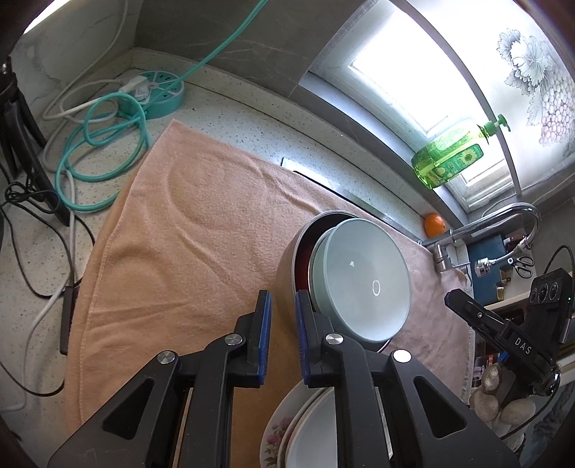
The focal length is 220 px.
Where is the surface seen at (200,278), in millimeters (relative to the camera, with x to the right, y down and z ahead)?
(-77, 37, 194)

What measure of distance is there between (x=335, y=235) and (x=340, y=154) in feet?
1.100

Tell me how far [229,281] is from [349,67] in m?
0.499

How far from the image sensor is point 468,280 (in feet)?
1.805

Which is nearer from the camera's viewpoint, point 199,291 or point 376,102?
point 199,291

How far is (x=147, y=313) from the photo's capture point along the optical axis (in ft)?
0.524

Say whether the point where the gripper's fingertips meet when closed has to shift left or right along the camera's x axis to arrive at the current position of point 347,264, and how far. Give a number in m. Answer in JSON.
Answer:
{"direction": "right", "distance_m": 0.051}

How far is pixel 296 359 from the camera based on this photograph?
8.26 inches

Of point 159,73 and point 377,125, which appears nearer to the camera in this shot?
point 159,73

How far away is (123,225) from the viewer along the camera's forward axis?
166 millimetres

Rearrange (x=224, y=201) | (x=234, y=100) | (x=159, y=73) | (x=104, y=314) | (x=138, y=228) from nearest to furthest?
1. (x=104, y=314)
2. (x=138, y=228)
3. (x=224, y=201)
4. (x=159, y=73)
5. (x=234, y=100)

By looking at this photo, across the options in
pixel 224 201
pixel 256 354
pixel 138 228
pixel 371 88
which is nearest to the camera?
pixel 256 354

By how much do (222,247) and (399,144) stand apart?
0.498m

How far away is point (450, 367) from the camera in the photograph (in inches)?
14.19

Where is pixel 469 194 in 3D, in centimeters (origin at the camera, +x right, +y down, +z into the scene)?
(73.7, -17.7, 62.8)

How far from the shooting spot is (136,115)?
8.96 inches

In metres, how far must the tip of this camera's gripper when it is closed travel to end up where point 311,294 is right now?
0.035

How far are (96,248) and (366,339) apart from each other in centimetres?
24.3

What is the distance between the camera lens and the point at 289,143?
38.4 cm

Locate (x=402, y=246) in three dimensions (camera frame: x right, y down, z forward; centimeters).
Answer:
(23.1, 1.3, 38.5)

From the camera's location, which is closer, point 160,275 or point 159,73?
point 160,275

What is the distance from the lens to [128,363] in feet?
0.441

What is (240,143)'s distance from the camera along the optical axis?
32.8 cm

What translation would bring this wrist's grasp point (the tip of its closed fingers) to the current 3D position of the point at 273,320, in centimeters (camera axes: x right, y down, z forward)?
(-0.9, 4.7, 8.3)

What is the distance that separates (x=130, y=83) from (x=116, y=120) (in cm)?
7.0

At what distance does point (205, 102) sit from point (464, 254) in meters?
0.920

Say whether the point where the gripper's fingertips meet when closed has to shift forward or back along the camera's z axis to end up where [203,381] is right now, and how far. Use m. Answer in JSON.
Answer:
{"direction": "back", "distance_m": 0.075}
